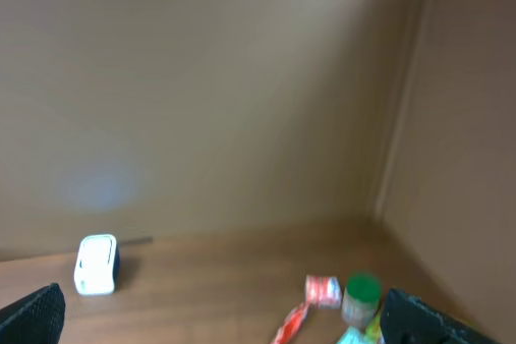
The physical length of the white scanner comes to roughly 0.141 m.
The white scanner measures 0.096 m across.
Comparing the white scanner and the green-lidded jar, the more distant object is the white scanner.
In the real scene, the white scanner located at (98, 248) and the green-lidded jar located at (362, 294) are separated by 0.609 m, point to point.
